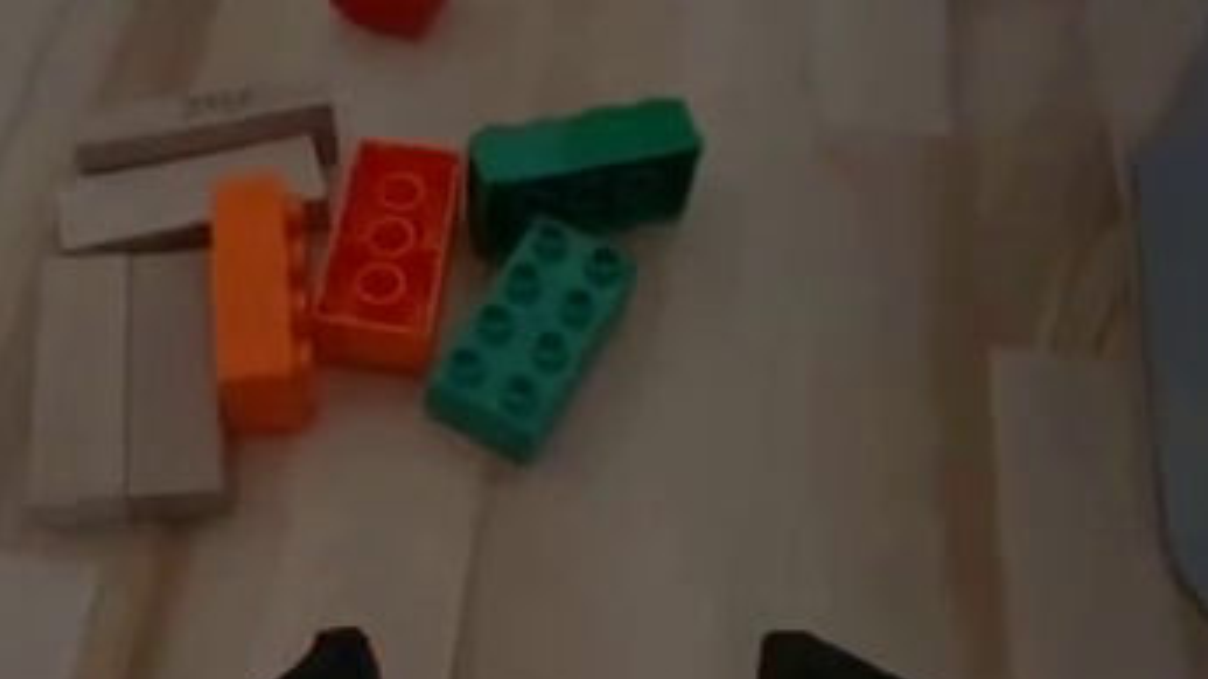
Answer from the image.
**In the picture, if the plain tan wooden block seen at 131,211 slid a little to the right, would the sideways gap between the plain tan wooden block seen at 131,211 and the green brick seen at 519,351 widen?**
no

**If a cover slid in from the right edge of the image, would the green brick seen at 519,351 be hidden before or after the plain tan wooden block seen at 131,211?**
before

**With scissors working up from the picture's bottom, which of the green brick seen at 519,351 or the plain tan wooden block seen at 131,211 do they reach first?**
the green brick

